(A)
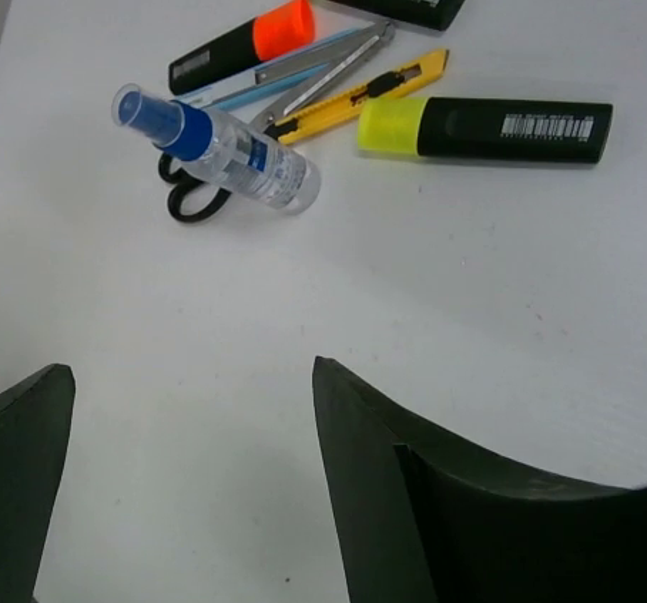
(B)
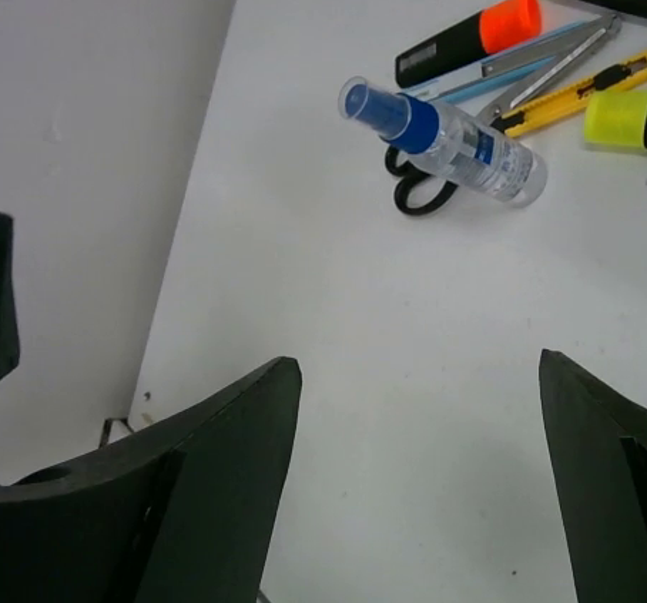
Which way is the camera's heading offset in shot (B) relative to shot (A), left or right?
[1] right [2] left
[2]
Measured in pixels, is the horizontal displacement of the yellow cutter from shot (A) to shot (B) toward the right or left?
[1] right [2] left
[1]
